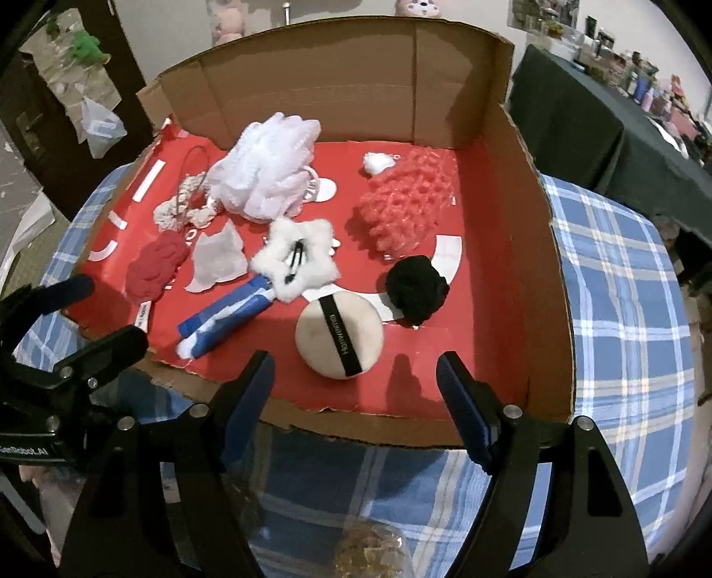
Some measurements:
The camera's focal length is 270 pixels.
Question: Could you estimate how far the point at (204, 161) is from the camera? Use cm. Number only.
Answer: 27.0

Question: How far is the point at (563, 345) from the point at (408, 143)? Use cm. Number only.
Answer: 24.1

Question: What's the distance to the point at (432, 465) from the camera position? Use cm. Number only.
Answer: 12.8

